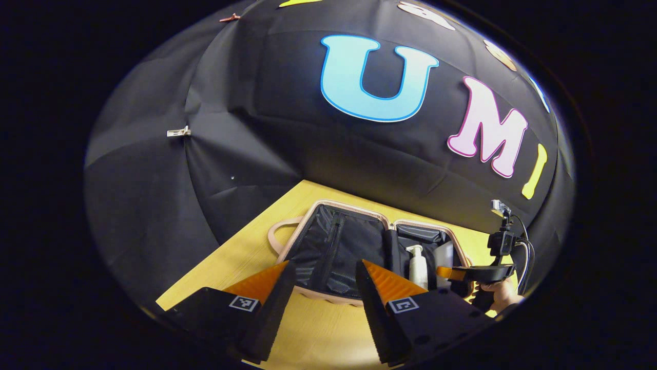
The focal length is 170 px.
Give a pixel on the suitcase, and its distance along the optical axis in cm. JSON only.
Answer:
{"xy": [339, 246], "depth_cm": 36.4}

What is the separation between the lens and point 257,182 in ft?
2.109

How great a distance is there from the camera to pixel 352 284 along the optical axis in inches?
10.75

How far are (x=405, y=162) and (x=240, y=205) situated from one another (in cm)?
64.4

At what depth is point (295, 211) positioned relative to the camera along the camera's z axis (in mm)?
520

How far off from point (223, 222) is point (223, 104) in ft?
1.698

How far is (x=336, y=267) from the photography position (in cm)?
30.5

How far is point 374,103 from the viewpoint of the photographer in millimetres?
381

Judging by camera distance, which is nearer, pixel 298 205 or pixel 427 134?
pixel 427 134

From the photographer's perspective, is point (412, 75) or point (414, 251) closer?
point (412, 75)

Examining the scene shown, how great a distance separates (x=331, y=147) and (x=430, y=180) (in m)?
0.359

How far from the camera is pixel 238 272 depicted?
272 mm

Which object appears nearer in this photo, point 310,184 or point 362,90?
point 362,90

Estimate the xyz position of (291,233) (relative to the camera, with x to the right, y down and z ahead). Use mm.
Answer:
(-107, 133, 413)

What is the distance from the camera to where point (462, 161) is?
406 millimetres

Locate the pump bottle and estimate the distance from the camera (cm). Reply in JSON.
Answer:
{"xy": [418, 265], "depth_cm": 32.6}

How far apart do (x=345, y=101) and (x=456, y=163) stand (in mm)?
407

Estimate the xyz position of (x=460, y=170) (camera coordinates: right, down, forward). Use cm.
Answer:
(42.6, -6.6, 42.8)

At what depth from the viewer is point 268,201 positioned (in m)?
0.676
